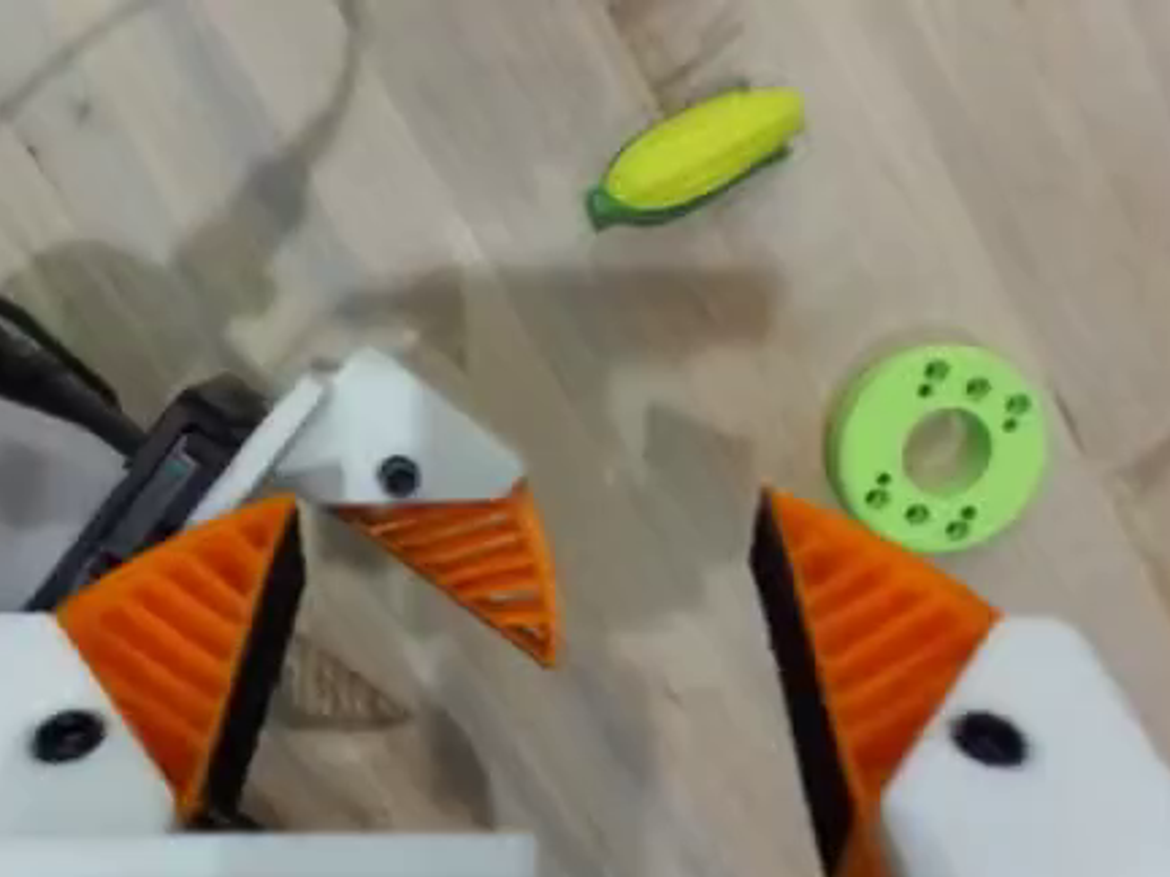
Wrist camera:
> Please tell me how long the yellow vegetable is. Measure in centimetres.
9.4
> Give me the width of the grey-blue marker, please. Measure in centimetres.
Not found
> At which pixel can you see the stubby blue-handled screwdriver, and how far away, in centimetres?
Not in this picture
